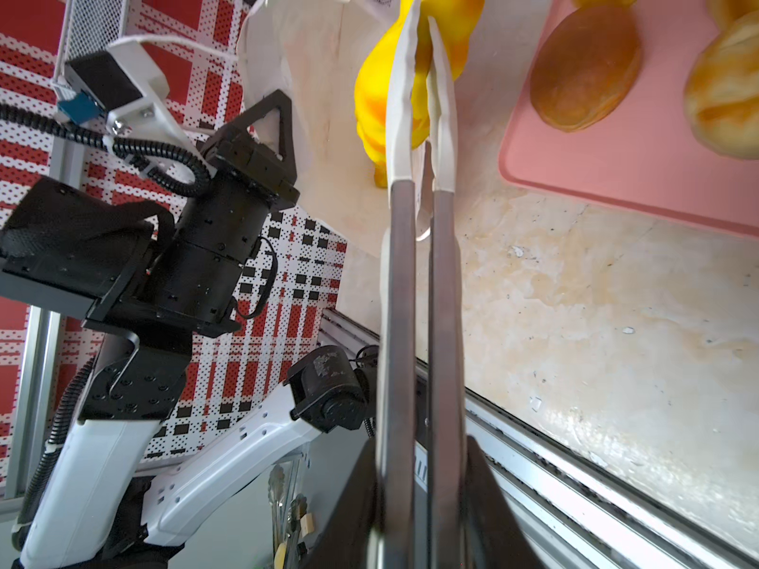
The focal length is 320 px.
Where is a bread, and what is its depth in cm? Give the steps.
Location: (587, 60)
Endpoints: (548, 38), (627, 92)
Apparent span = sqrt((627 - 548)**2 + (92 - 38)**2) = 96 px
Physical span ~ 8.3 cm
Distance from the camera = focal length * physical span / apparent span = 320 * 8.3 / 96 = 27.7 cm
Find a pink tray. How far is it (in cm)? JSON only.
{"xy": [635, 162], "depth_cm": 26.4}
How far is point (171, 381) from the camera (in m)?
0.27
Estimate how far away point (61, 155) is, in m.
0.43
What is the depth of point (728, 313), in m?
0.21
